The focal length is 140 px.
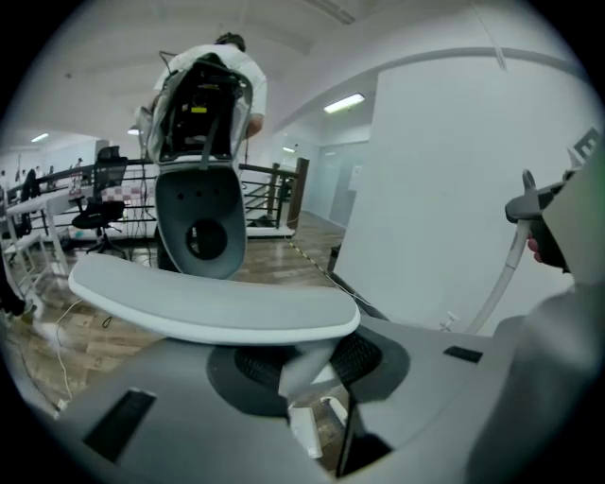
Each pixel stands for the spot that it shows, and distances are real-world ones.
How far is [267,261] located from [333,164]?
3745 millimetres

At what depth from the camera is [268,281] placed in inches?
49.46

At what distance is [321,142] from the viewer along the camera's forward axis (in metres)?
4.113

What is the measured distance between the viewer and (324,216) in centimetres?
444.7

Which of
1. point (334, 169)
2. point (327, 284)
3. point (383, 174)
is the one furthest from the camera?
point (334, 169)

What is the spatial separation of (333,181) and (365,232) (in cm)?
341.1

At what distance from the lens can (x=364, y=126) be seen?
9.349 feet

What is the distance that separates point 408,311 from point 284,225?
2.090 meters

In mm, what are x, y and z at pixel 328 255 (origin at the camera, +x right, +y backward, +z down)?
(348, -2002, 202)

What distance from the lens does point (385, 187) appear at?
0.931 meters

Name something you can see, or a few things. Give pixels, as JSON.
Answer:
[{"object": "white scrap", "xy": [305, 433]}, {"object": "person", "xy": [248, 67]}]

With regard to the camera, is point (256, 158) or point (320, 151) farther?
point (320, 151)

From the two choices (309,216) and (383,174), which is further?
(309,216)

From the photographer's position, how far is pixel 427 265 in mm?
706

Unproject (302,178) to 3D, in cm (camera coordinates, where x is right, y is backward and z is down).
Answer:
(-1.6, -206.4, -96.6)

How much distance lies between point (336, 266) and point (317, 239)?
3.786 feet

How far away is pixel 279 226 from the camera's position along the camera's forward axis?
7.422 ft

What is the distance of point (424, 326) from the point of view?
0.677 metres
